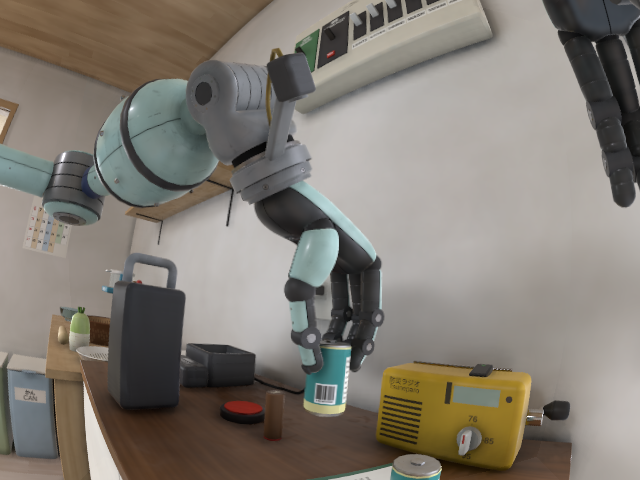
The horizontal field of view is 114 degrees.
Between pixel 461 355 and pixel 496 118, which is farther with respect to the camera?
pixel 496 118

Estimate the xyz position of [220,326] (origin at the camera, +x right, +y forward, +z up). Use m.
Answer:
(-0.279, 0.848, -0.243)

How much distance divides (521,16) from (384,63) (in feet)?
0.970

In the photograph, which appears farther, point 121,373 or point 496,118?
point 496,118

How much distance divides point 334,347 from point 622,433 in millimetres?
390

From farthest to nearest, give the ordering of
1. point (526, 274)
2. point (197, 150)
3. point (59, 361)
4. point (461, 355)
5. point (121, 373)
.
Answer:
point (59, 361) > point (461, 355) > point (526, 274) > point (121, 373) > point (197, 150)

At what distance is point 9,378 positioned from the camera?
0.945 metres

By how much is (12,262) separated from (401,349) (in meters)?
2.078

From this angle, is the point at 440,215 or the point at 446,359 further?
the point at 440,215

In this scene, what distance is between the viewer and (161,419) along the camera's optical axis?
322mm

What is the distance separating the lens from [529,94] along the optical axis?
391mm

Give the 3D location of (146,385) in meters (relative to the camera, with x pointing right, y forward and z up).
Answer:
(-0.224, 0.342, -0.188)

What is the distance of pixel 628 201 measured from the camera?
10.2 centimetres

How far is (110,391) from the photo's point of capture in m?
0.342

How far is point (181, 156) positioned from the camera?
24.7 cm

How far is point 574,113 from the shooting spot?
1.103 feet

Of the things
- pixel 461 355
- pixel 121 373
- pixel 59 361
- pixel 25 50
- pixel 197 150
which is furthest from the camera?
pixel 25 50

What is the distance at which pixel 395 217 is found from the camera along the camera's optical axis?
1.742ft

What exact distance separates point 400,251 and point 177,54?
1.798 metres

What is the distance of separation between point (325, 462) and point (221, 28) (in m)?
1.799

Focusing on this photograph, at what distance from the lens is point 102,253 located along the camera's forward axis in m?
1.705

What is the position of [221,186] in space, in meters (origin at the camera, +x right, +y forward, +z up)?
(-0.302, 0.942, 0.164)

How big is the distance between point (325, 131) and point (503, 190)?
43.1 centimetres
